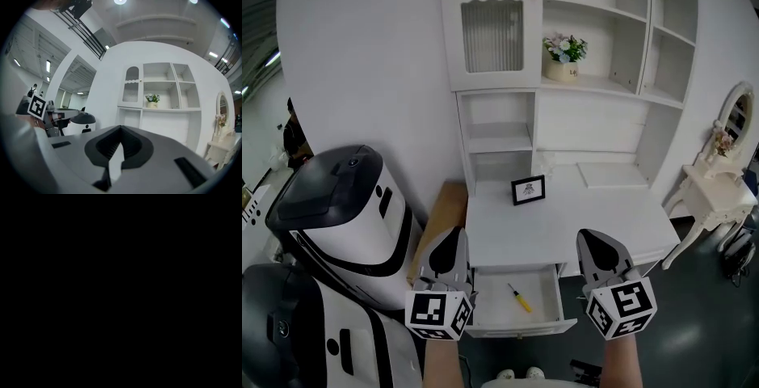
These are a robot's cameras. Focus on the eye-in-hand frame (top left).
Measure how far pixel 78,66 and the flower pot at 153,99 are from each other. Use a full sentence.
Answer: The estimated distance from the flower pot at 153,99 to pixel 78,66 is 231.5cm.
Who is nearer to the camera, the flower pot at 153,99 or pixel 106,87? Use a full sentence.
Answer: From the camera's viewpoint, the closer of the flower pot at 153,99 and pixel 106,87 is the flower pot at 153,99.
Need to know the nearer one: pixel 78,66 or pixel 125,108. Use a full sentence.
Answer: Weighing pixel 78,66 against pixel 125,108 for camera distance, the nearer is pixel 125,108.
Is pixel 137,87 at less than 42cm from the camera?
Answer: no
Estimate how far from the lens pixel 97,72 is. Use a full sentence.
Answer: The camera is separated from pixel 97,72 by 162.7cm.
